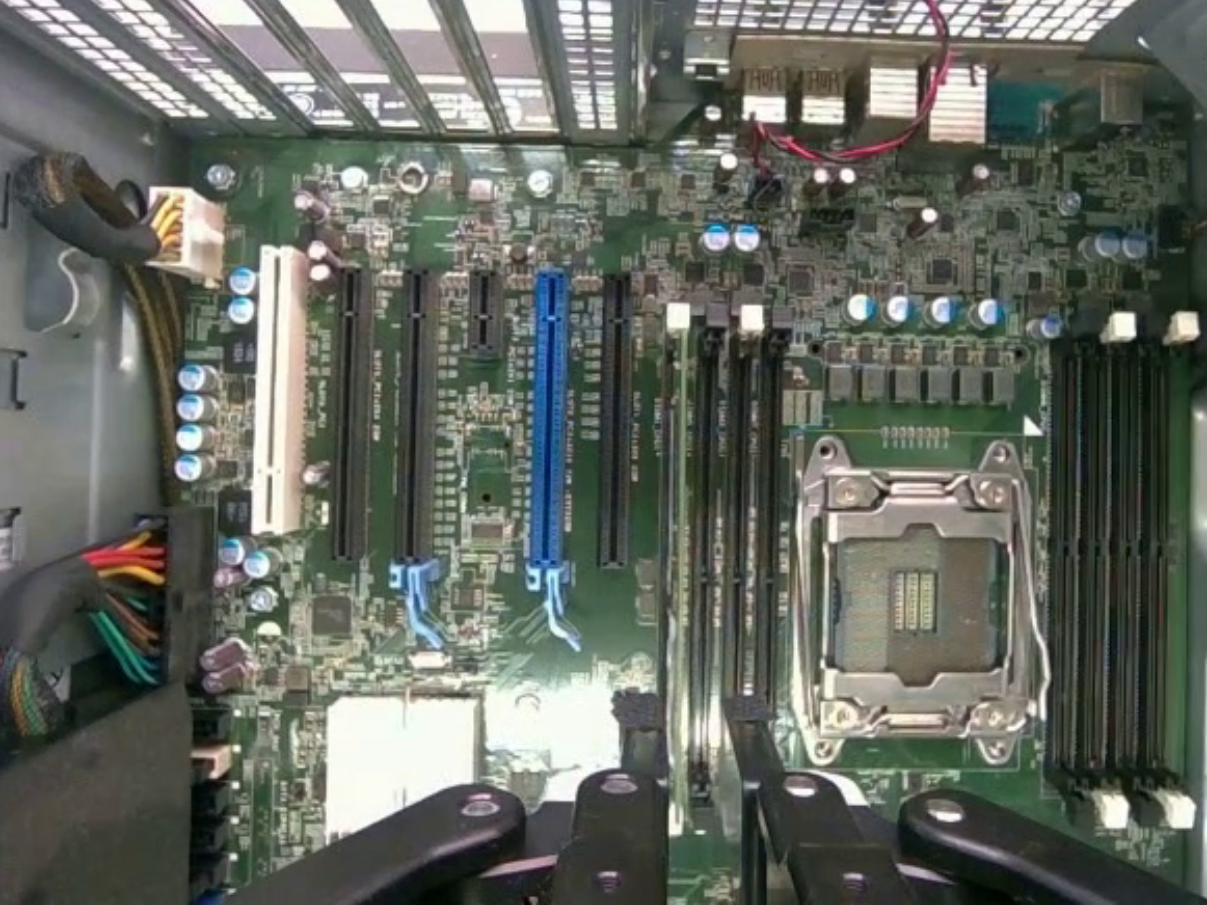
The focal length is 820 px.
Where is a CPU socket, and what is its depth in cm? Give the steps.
Position in the image: (915, 592)
Edge pixels: (920, 470), (920, 735)
Span in the image = 735 - 470 = 265 px
Physical span ≈ 8.3 cm
Distance = focal length · physical span / span in the image = 820 · 8.3 / 265 = 25.7 cm
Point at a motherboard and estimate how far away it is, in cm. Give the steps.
Position in the image: (559, 432)
Edge pixels: (220, 526), (1186, 504)
Span in the image = √((1186 - 220)² + (526 - 504)²) = 966 px
Physical span ≈ 30.6 cm
Distance = focal length · physical span / span in the image = 820 · 30.6 / 966 = 26.0 cm
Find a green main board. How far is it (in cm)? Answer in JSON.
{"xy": [624, 210], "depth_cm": 26.0}
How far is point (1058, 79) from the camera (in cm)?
24.6
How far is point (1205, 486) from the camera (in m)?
0.260
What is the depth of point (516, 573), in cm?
25.6
